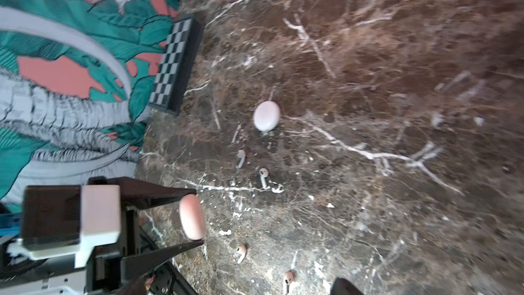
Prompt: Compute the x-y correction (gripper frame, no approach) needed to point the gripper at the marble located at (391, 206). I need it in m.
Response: 0.184 m right, 0.049 m down.

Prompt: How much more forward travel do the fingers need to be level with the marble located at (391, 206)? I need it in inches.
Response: Approximately 5.2 in.

